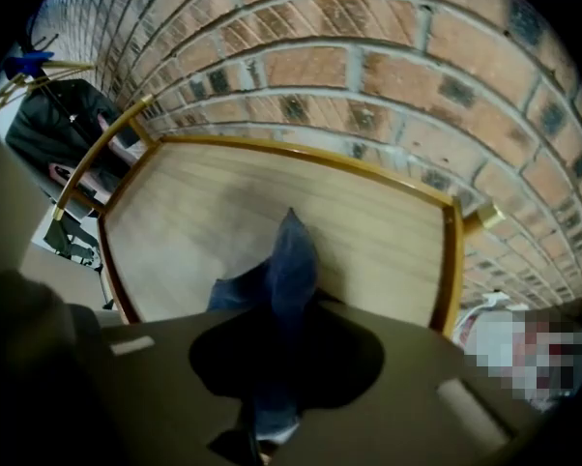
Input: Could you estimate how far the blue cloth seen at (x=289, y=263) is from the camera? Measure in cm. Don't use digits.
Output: ten centimetres
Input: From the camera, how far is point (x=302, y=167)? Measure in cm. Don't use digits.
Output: sixteen centimetres
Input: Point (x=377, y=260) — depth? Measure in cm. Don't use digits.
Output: eleven centimetres
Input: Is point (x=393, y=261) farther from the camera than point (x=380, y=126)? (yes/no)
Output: no
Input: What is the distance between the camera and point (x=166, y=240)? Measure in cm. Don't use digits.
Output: fifteen centimetres
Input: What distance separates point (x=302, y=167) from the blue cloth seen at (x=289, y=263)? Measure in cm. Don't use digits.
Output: twelve centimetres
